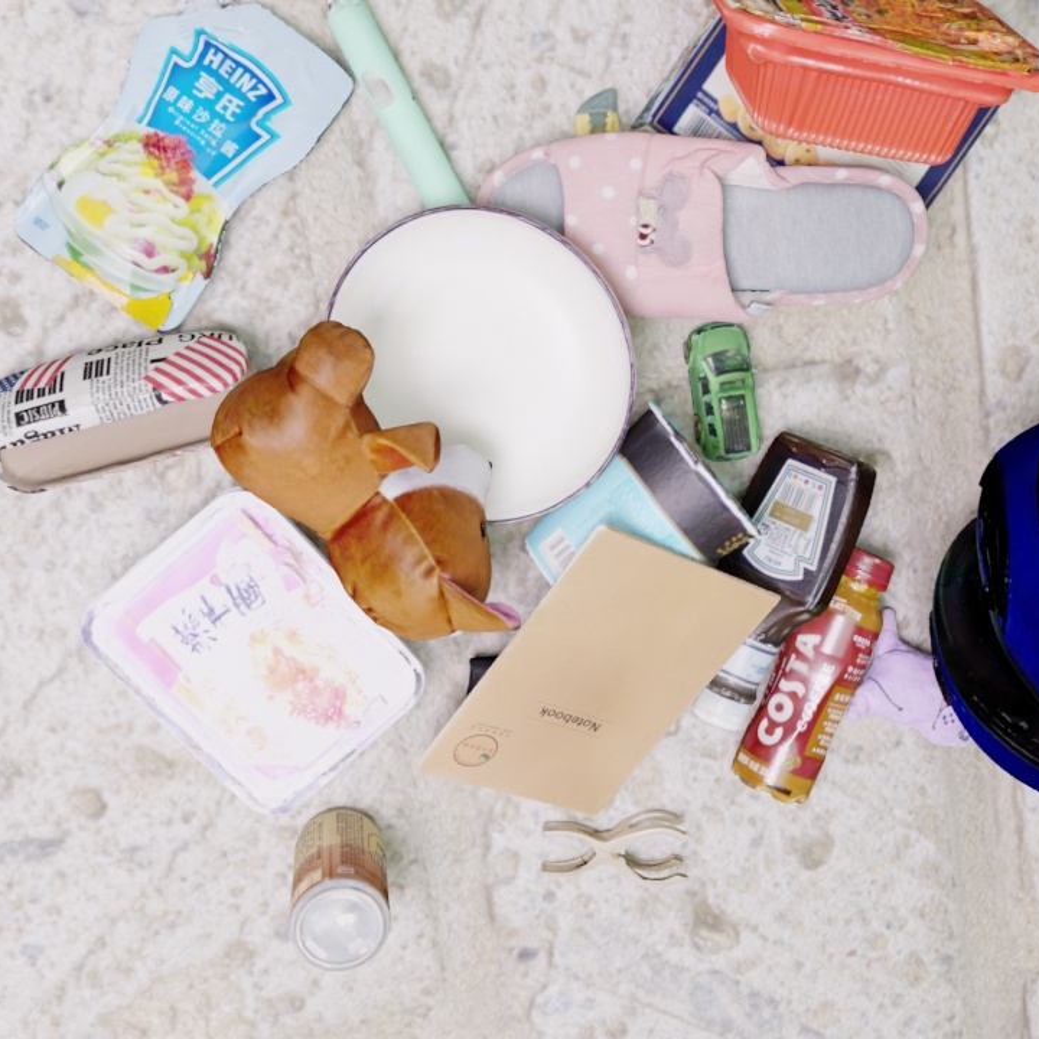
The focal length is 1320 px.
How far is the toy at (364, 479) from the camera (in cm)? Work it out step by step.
Endpoints: (265, 370), (512, 630)
Real span ≈ 20.6 cm
Span in pixels = √((512 - 265)² + (630 - 370)²) = 359 px
Depth = focal length × real span / span in pixels = 1320 × 20.6 / 359 = 75.7 cm
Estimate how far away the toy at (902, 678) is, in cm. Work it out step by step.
Endpoints: (851, 700), (971, 742)
Real span ≈ 8.9 cm
Span in pixels = √((971 - 851)² + (742 - 700)²) = 127 px
Depth = focal length × real span / span in pixels = 1320 × 8.9 / 127 = 92.5 cm
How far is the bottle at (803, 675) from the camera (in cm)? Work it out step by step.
Endpoints: (873, 554), (762, 792)
Real span ≈ 17.7 cm
Span in pixels = √((873 - 762)² + (792 - 554)²) = 263 px
Depth = focal length × real span / span in pixels = 1320 × 17.7 / 263 = 88.8 cm
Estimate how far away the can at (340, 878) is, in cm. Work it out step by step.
Endpoints: (340, 807), (340, 969)
Real span ≈ 10.0 cm
Span in pixels = 969 - 807 = 162 px
Depth = focal length × real span / span in pixels = 1320 × 10.0 / 162 = 81.5 cm
